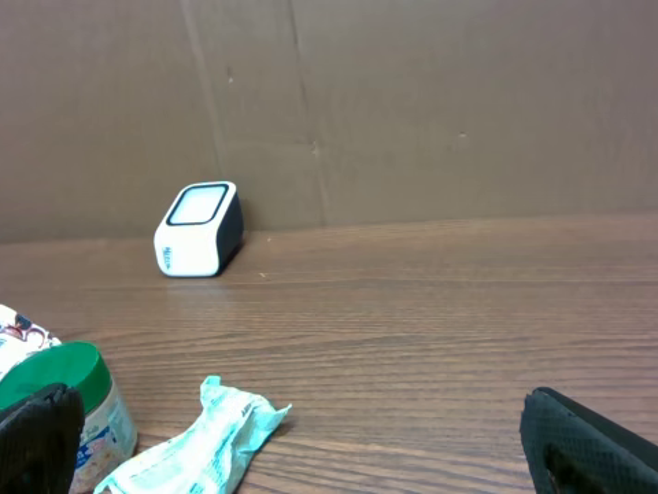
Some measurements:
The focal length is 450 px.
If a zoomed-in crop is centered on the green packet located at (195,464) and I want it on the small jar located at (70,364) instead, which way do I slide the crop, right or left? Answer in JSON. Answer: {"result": "left"}
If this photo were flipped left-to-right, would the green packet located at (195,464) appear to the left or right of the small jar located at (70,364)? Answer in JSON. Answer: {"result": "left"}
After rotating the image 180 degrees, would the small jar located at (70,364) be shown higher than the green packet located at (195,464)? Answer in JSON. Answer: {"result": "no"}
